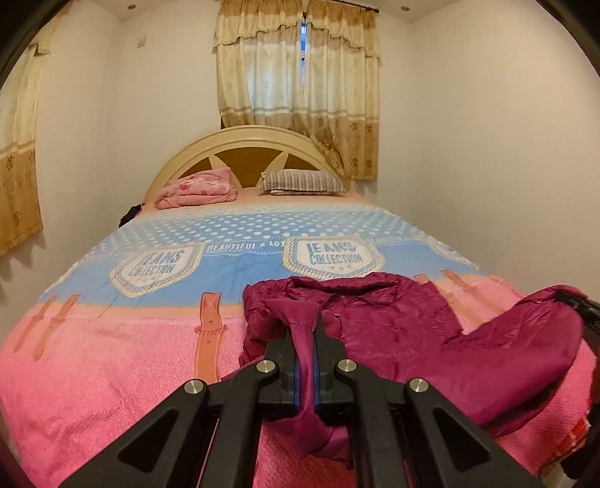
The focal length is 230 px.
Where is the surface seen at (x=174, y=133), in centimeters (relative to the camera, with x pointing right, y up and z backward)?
(-106.6, 96.2, -163.0)

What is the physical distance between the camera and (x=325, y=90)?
168.2 centimetres

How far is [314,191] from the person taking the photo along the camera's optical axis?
166.0 cm

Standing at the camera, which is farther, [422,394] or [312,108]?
[312,108]

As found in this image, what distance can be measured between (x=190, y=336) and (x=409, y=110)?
2.442m

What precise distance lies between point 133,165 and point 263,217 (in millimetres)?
1533

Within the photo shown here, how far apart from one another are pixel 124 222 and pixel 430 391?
1.981 meters

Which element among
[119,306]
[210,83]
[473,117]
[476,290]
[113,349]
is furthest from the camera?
[210,83]

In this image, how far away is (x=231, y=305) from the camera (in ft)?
1.592

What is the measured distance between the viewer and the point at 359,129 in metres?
1.827

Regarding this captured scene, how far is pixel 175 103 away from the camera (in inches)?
60.44

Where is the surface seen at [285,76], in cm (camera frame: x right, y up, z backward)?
(-12.6, 141.0, -159.6)

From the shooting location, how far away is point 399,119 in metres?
1.874

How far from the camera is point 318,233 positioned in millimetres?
932

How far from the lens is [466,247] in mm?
1480

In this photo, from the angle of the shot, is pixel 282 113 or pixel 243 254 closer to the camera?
pixel 243 254

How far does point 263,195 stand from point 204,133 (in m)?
0.801

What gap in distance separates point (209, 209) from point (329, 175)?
0.905 m

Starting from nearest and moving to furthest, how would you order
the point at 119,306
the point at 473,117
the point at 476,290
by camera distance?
the point at 119,306, the point at 476,290, the point at 473,117

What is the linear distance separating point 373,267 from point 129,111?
2.319 metres

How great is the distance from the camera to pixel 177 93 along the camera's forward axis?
1.504 m

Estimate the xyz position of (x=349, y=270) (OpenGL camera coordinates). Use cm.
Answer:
(14.2, -7.5, -65.5)

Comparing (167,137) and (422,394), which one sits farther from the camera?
(167,137)
